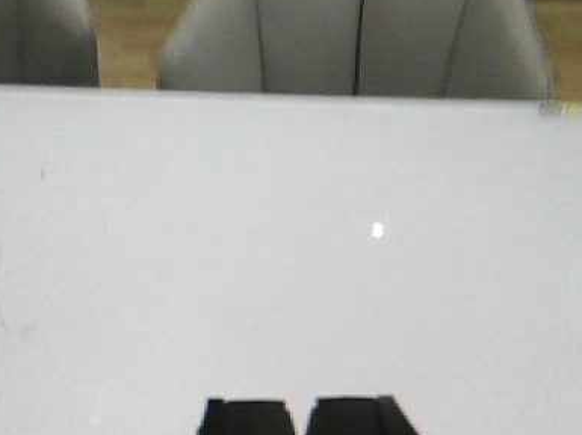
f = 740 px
the depth at point (330, 367)? Give it in cm. Digits only. 51.4
Give the depth of point (127, 295) relative to the camera. Give it in cm. Digits only. 57.3
Point (434, 136) — depth? Give it in cm. Digits only. 77.5
what's the real distance point (330, 367) to point (366, 130)
Give it in cm. Digits only. 33.6
